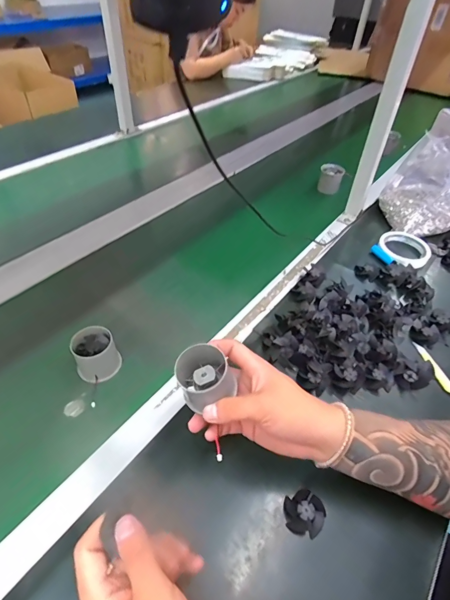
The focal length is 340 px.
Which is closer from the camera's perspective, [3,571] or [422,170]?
[3,571]

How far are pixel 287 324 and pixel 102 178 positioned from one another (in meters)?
0.889

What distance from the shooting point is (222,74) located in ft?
5.038

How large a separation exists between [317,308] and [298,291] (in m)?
0.046

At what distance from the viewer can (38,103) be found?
2.033 metres

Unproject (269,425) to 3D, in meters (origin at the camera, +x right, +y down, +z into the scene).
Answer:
(0.041, 0.116, 0.318)

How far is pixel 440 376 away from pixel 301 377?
195 millimetres

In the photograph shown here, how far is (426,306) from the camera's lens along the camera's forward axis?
558mm

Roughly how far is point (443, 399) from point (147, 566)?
405mm

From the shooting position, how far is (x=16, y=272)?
24.21 inches

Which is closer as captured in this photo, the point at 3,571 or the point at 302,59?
the point at 3,571

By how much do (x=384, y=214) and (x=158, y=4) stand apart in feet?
2.329

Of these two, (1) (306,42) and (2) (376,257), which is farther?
(1) (306,42)

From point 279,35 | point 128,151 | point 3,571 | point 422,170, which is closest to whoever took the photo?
point 3,571

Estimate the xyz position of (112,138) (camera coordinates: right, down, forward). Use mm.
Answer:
(-342, -495, 1055)

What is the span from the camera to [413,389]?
460 millimetres

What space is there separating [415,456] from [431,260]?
464 mm

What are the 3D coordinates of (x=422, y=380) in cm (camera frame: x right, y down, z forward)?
(26.2, 10.7, 45.8)

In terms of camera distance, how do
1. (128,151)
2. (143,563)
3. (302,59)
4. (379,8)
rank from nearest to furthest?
(143,563)
(128,151)
(302,59)
(379,8)

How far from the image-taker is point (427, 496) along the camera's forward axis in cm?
33.1

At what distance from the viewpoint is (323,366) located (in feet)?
1.527

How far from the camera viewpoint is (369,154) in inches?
26.37

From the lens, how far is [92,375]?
0.458 m
